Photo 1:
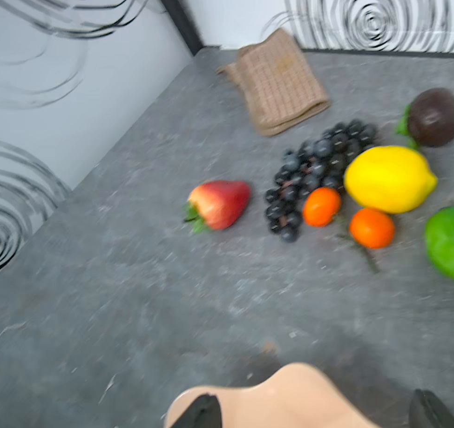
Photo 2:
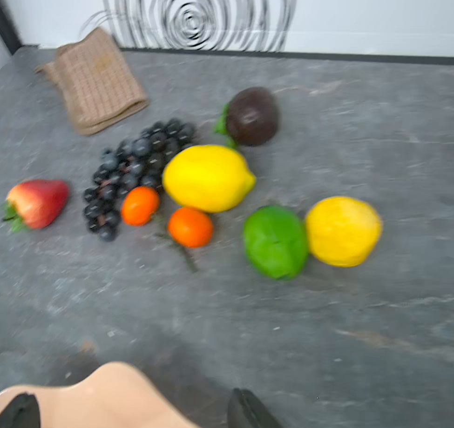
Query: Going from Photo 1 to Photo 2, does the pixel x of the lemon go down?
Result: yes
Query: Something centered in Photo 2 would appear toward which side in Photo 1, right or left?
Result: right
